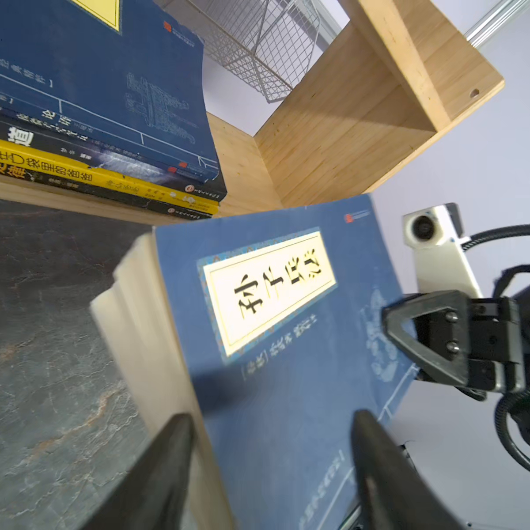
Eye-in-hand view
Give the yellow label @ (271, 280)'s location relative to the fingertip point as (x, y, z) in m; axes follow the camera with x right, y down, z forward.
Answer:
[0.003, -0.043, 0.030]
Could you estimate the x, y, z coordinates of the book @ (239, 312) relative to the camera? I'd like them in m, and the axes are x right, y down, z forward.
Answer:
[-0.010, 0.017, 0.107]
